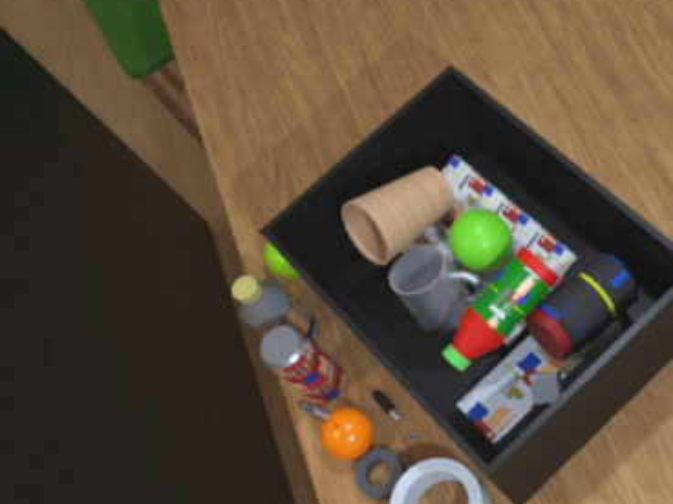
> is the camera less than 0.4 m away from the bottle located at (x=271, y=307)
No
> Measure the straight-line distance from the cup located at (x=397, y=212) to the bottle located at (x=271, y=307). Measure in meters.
Roughly 0.204 m
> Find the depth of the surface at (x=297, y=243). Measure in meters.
Roughly 1.070 m
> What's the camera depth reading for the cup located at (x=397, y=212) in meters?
Roughly 0.946 m
